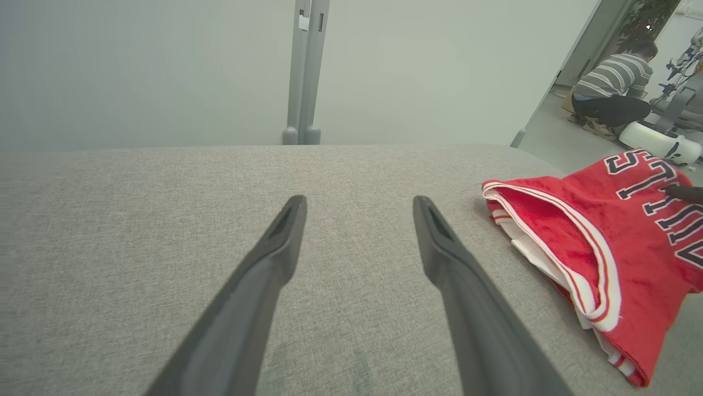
The person at pixel (x=615, y=91) lies at roughly 2.099 m from the camera.
In camera coordinates, the garment at pixel (x=609, y=242) has a depth of 0.242 m.
The distance of pixel (x=268, y=20) from pixel (x=521, y=187) is about 0.516 m.
